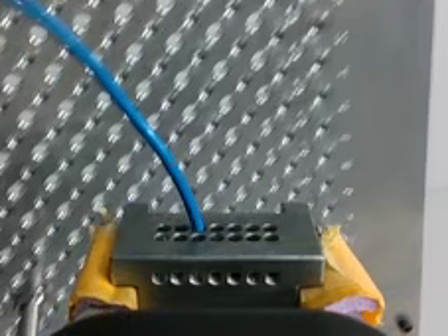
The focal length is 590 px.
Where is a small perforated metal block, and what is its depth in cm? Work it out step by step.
Pixel: (241, 265)
Edges: (113, 255), (322, 255)
Size in pixels = 322 - 113 = 209 px
Actual size ≈ 4.0 cm
Distance = focal length × actual size / size in pixels = 590 × 4.0 / 209 = 11.3 cm
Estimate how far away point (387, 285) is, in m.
0.415
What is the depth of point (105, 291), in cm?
11.3
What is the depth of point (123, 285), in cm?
11.6
